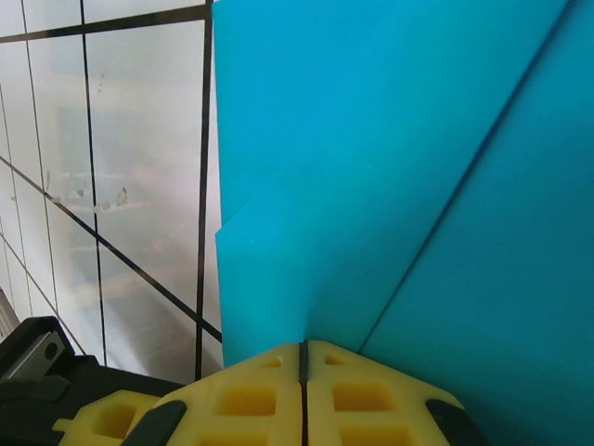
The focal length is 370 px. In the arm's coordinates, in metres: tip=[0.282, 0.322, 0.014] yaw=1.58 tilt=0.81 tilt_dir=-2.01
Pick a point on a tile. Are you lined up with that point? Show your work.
Tile: pixel (147, 79)
Spot straight below the gripper: (309, 359)
Error right in the picture ≈ -0.074 m
Error up in the picture ≈ 0.083 m
Picture right, in the arm's axes = (cos(yaw), sin(yaw)) = (cos(1.58), sin(1.58)) = (-0.009, 1.000)
Picture up, in the arm's axes = (-sin(yaw), cos(yaw)) = (-1.000, -0.009)
Move = error right × picture right + error up × picture up = -0.074 × (-0.009, 1.000) + 0.083 × (-1.000, -0.009) = (-0.082, -0.075) m
Target = tip + move = (0.282, 0.322) + (-0.082, -0.075) = (0.200, 0.247) m
Distance to move = √((-0.082)² + (-0.075)²) = 0.111 m
Lined up (within 0.02 m)? 0.111 ≥ 0.02, so no
